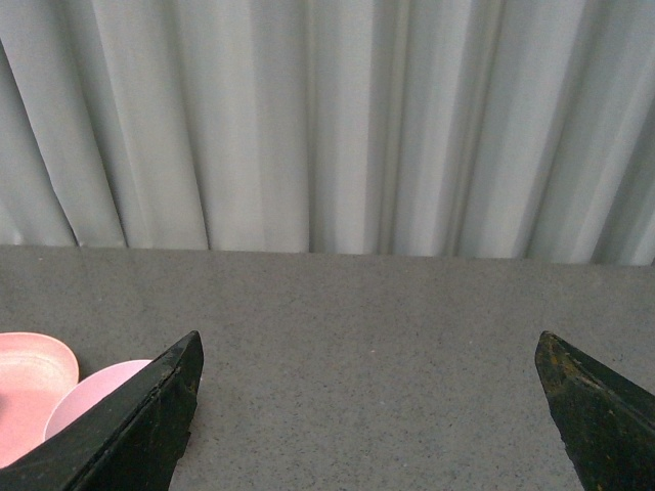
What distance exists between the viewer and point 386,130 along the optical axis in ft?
2.072

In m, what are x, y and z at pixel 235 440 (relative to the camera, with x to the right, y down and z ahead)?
(-0.090, 0.187, 0.398)

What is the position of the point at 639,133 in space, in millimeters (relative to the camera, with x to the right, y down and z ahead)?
(453, -171, 588)

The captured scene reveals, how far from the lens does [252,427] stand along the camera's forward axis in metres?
0.410

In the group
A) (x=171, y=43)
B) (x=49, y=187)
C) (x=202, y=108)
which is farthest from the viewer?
(x=49, y=187)

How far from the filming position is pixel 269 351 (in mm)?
502

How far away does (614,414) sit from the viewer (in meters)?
0.075

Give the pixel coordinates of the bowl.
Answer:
(97, 393)

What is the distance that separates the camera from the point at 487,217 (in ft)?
2.291

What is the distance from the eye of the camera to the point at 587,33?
1.781ft

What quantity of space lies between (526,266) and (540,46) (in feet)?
1.092

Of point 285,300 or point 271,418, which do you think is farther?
point 285,300

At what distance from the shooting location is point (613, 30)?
55.0 centimetres

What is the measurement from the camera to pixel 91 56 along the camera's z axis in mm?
557

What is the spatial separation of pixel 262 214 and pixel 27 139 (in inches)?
14.37

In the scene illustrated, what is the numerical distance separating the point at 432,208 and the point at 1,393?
0.623 meters

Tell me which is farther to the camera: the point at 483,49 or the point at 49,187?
the point at 49,187

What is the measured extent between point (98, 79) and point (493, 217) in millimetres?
645
